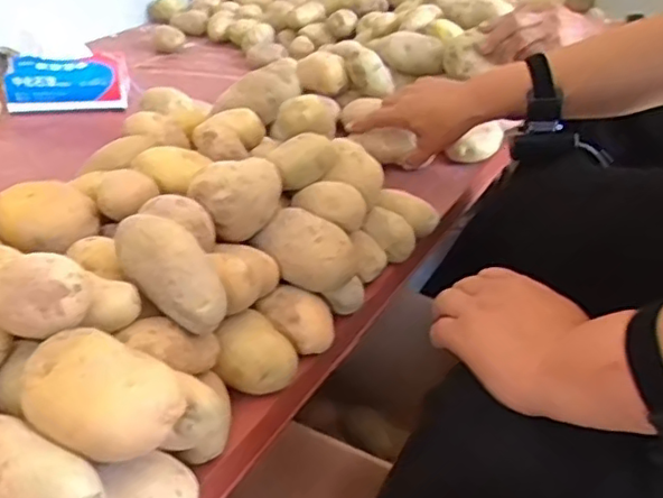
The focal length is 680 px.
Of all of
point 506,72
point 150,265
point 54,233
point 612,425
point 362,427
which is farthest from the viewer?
point 362,427

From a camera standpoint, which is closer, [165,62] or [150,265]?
[150,265]

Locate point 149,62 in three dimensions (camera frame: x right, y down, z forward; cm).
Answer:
(-30.2, -30.9, 111.7)

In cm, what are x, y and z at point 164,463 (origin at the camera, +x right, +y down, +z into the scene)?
(-10.1, 12.9, 40.5)

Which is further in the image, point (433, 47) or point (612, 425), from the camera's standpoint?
point (433, 47)

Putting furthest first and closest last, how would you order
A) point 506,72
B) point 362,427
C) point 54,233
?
point 362,427
point 506,72
point 54,233

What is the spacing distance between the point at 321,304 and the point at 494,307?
0.15 metres

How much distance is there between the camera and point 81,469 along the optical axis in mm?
343

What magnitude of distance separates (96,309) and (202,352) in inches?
3.06

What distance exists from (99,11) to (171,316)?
942 mm

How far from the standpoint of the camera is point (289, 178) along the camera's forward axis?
2.002ft

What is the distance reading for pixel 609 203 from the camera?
0.71 meters

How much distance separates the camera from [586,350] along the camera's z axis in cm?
39.0

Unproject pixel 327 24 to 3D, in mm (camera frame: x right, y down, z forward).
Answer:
(-7, -385, 1167)

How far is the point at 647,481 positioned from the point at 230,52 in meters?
0.98

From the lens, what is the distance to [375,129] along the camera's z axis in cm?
81.7

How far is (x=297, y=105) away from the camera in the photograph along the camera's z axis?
63.1 centimetres

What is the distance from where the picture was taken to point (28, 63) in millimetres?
910

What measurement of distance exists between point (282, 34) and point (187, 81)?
0.703 feet

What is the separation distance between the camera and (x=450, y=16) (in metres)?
1.04

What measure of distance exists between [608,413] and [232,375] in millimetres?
252

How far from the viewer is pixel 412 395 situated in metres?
0.97

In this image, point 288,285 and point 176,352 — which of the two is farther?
point 288,285
